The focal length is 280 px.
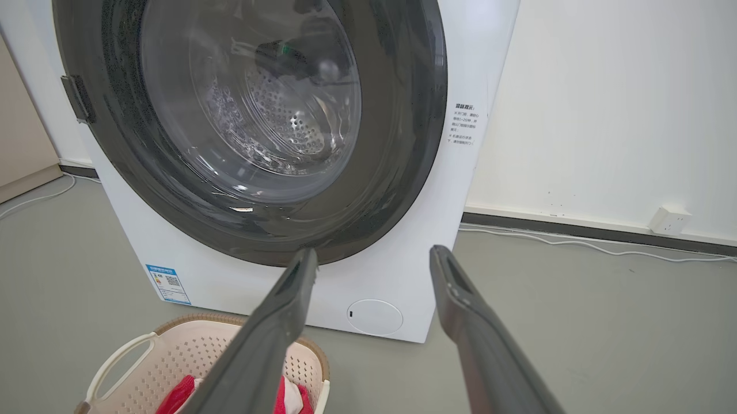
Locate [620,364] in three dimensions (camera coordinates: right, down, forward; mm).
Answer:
(540, 335, 575)

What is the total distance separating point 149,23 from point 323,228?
0.339 meters

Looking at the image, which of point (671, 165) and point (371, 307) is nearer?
point (371, 307)

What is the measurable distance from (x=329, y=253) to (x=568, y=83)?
835 millimetres

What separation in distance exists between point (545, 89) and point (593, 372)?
2.379 ft

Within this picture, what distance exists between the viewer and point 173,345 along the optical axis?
0.450 metres

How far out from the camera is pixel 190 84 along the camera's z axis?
0.388m

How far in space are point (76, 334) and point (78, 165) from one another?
3.052 ft

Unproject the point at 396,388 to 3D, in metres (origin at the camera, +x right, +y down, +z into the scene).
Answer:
(0.050, 0.337, 0.516)

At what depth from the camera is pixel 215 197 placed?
42.5 cm

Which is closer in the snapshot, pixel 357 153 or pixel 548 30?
pixel 357 153

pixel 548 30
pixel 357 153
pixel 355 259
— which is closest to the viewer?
pixel 357 153

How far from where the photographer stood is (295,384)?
46.2 cm

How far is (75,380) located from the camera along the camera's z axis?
1.602 ft

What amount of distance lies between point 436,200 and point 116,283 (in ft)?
2.749

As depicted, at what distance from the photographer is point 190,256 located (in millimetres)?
533

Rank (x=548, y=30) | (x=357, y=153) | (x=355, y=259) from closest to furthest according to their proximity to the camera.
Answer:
1. (x=357, y=153)
2. (x=355, y=259)
3. (x=548, y=30)

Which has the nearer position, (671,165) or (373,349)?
(373,349)

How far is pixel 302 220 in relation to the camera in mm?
410

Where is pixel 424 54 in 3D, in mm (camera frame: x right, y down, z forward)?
(53, -148, 266)

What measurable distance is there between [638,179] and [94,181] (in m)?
2.037

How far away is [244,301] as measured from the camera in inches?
23.00

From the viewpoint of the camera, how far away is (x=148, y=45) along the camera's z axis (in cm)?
34.4
